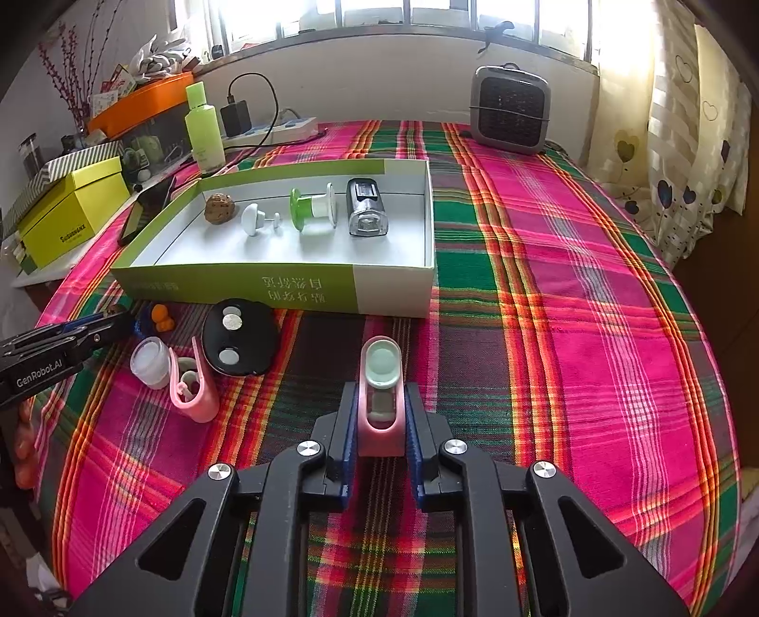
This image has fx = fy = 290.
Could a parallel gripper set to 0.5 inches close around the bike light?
no
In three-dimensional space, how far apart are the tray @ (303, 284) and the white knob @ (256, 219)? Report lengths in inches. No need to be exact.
4 inches
